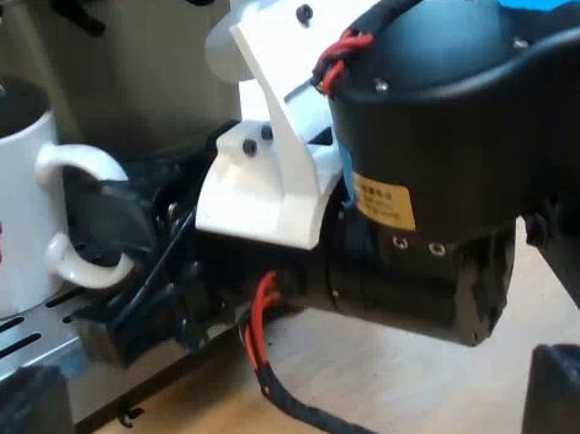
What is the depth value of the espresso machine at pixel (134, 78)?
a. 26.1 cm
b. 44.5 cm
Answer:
b
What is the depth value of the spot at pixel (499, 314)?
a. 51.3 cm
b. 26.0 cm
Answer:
b
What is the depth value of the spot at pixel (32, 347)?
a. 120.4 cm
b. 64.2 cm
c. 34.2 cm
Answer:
c
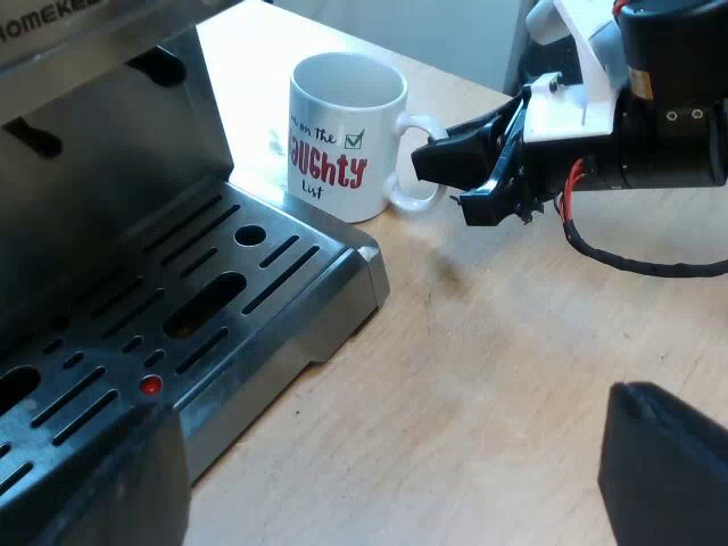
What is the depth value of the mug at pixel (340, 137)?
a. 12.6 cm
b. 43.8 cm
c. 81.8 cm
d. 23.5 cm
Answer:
b
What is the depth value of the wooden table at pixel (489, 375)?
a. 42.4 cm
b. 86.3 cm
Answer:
a
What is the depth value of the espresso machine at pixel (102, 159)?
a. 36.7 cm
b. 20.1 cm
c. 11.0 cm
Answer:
a
